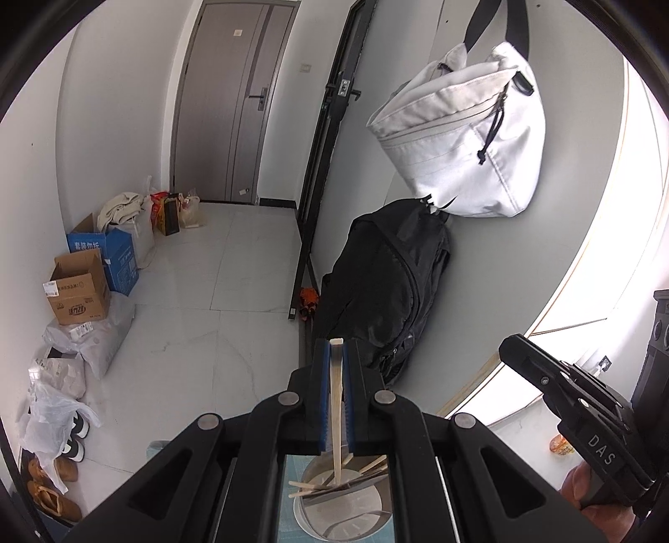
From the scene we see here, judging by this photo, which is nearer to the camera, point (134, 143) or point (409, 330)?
point (409, 330)

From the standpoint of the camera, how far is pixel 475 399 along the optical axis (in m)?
0.395

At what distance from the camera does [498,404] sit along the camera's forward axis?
0.545m

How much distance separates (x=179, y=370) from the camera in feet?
2.646

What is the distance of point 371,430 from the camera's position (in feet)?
0.220

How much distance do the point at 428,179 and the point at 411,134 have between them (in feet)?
0.226

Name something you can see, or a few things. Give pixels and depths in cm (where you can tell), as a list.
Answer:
- black backpack [384, 293]: 40.5 cm
- blue box [112, 255]: 81.3 cm
- round grey holder [347, 506]
- brown cardboard box [77, 288]
- grey door [233, 100]: 161.8 cm
- pale tiled floor [208, 301]: 114.4 cm

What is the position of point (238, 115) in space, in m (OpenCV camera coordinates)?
(-0.797, -1.427, 1.712)

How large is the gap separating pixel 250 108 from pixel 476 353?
7.448 feet

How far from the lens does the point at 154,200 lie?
1.361m

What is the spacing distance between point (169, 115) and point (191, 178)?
2.121 ft

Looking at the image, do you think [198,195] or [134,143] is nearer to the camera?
[134,143]

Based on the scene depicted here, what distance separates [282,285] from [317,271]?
0.206 metres

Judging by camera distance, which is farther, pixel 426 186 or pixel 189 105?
pixel 189 105

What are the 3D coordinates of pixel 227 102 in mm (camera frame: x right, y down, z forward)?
(-881, -1522, 1610)

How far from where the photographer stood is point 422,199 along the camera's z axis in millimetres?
326

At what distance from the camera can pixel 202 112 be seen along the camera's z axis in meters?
1.603

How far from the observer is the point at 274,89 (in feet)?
5.350
